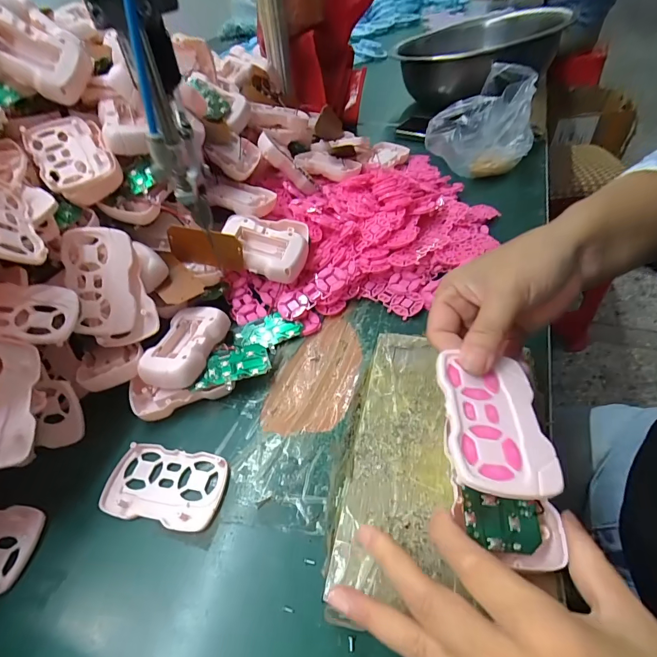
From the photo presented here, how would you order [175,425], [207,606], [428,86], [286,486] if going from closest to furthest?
[207,606], [286,486], [175,425], [428,86]

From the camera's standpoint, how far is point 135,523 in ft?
0.808

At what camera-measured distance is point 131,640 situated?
0.205m

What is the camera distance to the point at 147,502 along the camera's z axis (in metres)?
0.256

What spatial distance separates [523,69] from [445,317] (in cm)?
51.8

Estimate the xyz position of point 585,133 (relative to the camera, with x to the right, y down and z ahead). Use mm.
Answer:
(1081, -813, 1669)

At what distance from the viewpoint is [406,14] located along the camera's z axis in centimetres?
127.9

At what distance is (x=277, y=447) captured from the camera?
0.281 meters

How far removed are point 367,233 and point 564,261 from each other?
0.718 feet

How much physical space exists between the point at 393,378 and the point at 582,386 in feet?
3.823

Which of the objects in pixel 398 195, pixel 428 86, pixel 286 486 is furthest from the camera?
pixel 428 86

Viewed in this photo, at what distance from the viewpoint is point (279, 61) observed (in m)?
0.579

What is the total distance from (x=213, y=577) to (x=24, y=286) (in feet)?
0.835

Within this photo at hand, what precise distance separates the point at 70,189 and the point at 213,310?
149 millimetres

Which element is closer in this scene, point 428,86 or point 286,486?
point 286,486

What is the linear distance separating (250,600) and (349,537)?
0.072 metres

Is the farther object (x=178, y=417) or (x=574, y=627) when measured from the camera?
(x=178, y=417)

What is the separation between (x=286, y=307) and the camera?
14.70 inches

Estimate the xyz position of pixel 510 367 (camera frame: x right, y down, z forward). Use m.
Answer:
(0.111, 0.025, 0.230)

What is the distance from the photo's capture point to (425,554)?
20.2cm

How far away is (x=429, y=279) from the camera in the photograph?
40.2cm

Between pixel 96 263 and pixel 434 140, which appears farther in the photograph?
pixel 434 140

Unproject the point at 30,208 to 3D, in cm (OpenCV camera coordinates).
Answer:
(-22.7, -9.0, 28.6)
